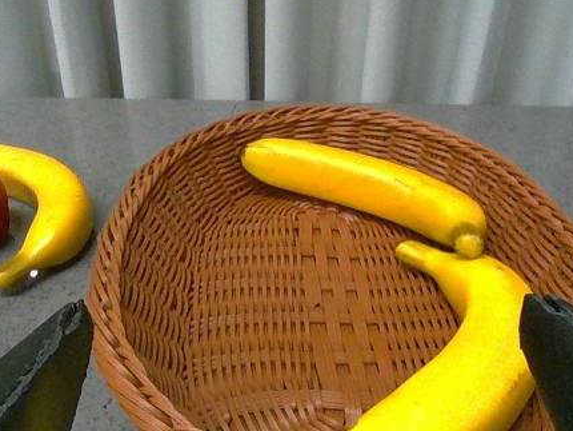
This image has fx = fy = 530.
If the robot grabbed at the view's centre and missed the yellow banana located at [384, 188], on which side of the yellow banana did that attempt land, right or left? Left.
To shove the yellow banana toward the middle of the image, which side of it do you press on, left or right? Right.
